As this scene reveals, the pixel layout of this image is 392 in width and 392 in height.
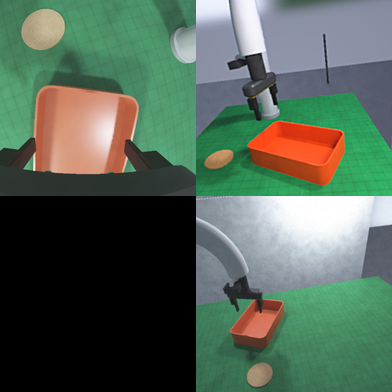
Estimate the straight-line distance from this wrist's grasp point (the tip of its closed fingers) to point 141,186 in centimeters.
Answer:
10.4

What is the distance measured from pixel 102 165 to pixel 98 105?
14.4 centimetres

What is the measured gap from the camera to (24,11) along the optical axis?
25.9 cm

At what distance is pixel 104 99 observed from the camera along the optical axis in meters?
0.301

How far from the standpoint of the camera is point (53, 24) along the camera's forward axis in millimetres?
269

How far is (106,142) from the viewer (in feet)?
1.025

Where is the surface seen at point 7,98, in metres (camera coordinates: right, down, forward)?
(-0.197, 0.002, 0.276)

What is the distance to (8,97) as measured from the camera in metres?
0.276

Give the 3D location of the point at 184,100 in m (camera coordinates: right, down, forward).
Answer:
(0.225, 0.006, 0.333)

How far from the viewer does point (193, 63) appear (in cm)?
32.7

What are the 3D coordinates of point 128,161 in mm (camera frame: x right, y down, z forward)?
(77, 155, 330)

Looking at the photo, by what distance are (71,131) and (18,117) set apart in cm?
12.1

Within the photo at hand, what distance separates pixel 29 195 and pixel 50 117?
258mm

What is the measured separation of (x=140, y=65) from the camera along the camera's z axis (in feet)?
1.008

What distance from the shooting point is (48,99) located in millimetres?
286

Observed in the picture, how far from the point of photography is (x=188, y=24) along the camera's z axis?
0.315 m

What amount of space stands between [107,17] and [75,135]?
267 mm

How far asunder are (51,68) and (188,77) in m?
0.334

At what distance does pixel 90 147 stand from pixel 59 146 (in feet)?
0.224
